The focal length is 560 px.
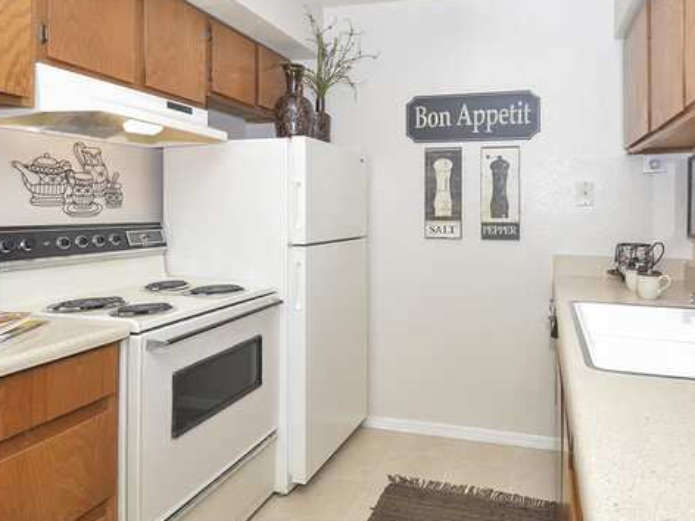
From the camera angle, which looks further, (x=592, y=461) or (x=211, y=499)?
(x=211, y=499)

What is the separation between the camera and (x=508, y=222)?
2.95 m

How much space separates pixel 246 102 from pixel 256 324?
1154 mm

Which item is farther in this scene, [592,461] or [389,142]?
[389,142]

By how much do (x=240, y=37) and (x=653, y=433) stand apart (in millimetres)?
2523

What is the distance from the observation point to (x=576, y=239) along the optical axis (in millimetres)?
2858

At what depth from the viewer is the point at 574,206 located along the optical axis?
2.85 metres

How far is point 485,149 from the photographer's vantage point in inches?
117

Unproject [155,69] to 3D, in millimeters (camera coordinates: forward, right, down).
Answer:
(2162, -726, -722)

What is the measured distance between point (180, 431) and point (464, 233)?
1.85 metres

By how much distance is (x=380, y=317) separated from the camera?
3203mm

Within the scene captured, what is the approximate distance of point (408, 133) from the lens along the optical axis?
10.2 feet

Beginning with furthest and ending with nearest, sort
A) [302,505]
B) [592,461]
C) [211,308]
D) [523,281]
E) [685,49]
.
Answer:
1. [523,281]
2. [302,505]
3. [211,308]
4. [685,49]
5. [592,461]

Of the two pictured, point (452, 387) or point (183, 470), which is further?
point (452, 387)

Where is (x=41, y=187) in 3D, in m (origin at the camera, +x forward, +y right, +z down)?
(2.10, -1.12, -0.27)

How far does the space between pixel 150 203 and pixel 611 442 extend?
235cm

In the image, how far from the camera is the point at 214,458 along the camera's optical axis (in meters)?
1.95

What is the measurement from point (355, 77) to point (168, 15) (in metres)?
1.22

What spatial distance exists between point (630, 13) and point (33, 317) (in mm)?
2601

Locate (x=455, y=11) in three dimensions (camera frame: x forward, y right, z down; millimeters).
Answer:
(3006, 584, -1340)

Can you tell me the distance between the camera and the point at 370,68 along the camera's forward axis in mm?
3168

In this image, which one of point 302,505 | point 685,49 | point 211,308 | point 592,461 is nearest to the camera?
point 592,461

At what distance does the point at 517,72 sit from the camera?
115 inches
